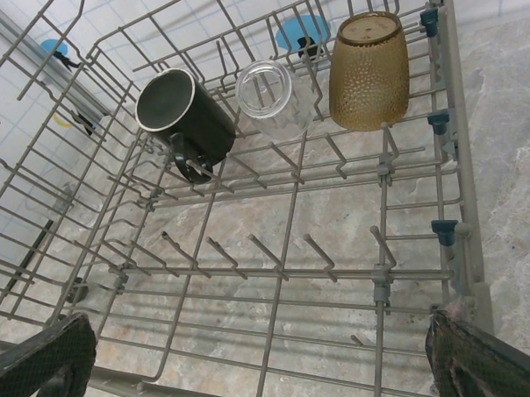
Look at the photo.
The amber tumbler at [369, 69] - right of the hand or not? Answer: yes
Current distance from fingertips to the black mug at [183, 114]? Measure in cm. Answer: roughly 29.8 cm
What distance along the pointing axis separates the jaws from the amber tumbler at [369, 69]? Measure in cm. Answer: roughly 22.4 cm
